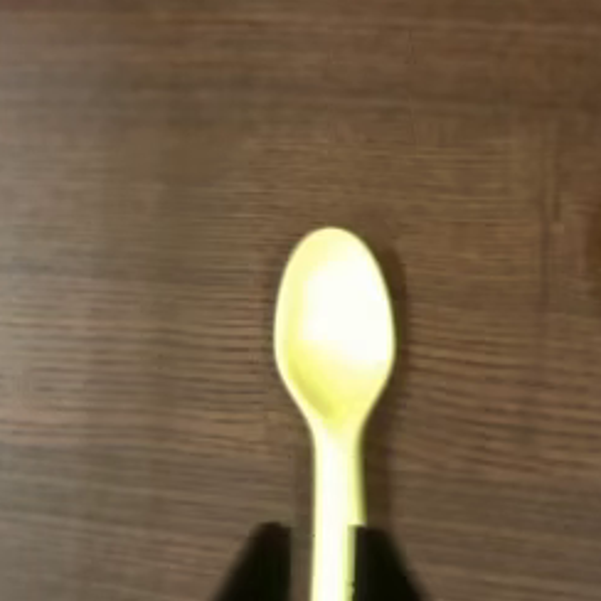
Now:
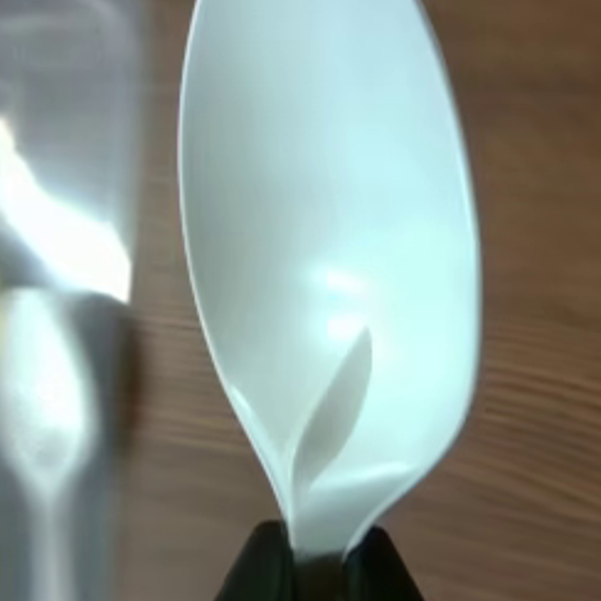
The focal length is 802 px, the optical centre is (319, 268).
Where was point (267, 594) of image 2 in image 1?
on the gripper
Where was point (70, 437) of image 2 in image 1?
out of view
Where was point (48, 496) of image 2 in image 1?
out of view
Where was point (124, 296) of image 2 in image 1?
out of view
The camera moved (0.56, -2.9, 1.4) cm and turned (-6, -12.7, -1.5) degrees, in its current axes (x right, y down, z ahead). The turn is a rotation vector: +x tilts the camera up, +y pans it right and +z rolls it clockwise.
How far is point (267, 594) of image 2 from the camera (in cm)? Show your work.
Match in image 1: it moves with the camera, so can't triangulate
Depth by eye ≈ 7.3 cm
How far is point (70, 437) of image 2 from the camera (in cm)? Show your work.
Match in image 1: out of view, so can't triangulate
Depth by eye ≈ 25.9 cm
